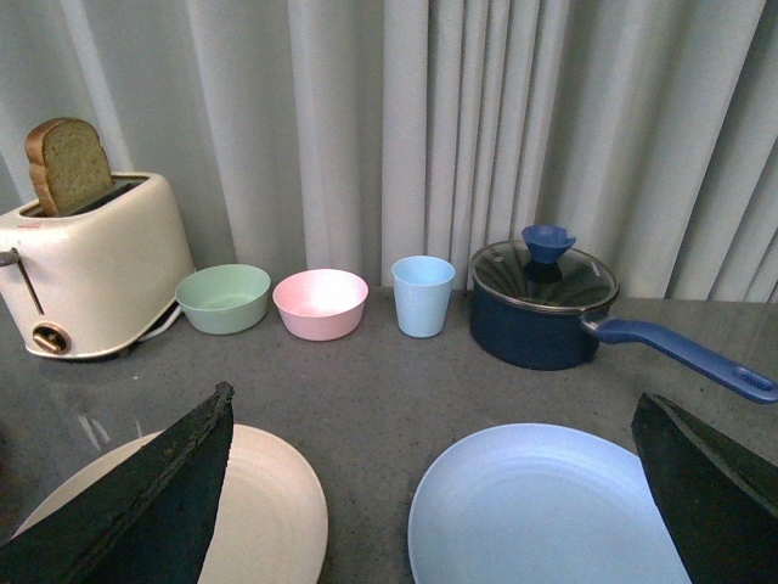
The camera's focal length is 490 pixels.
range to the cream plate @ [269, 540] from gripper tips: 12.1 in
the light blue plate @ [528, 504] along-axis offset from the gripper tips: 6.9 in
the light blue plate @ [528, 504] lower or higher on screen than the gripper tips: lower
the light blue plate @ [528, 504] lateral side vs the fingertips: right
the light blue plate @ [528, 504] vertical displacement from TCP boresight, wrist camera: down: 10.5 in
